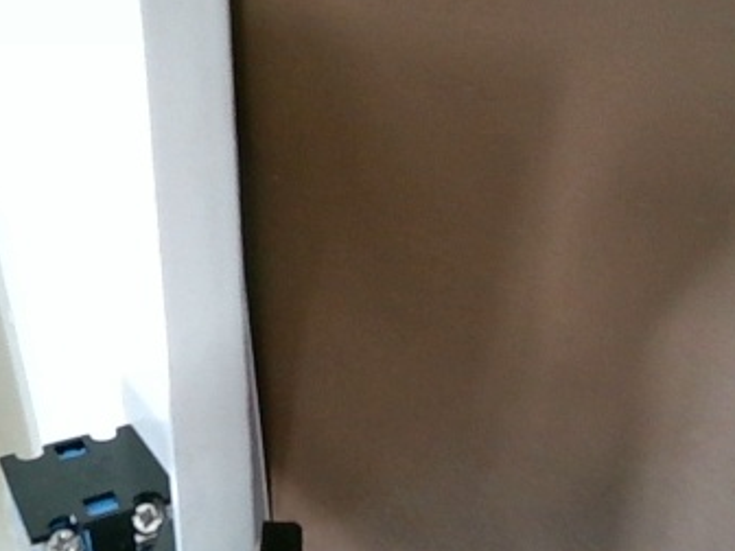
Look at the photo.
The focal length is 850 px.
1. Looking at this photo, what's the depth of pixel column 162, row 79?
(A) 5cm (B) 11cm
(B) 11cm
2. Could you estimate how far pixel column 235, row 302 is from the camera?
(A) 30cm (B) 8cm (C) 19cm (D) 12cm
(D) 12cm
3. whats closer to the camera pixel column 716, row 217 or pixel column 270, row 313
(A) pixel column 716, row 217 (B) pixel column 270, row 313
(A) pixel column 716, row 217
4. Find the depth of pixel column 311, row 462.
(A) 15cm (B) 33cm
(B) 33cm
5. I need to know which is nearer the camera, pixel column 467, row 42 or pixel column 176, row 213.
(A) pixel column 176, row 213 (B) pixel column 467, row 42
(A) pixel column 176, row 213
6. What is the Euclidean distance between pixel column 716, row 217 and pixel column 176, row 213?
(A) 11cm (B) 6cm (C) 37cm (D) 20cm
(A) 11cm
7. Report the point-to-point distance between pixel column 162, row 79 and pixel column 467, row 42.
(A) 8cm (B) 12cm
(B) 12cm
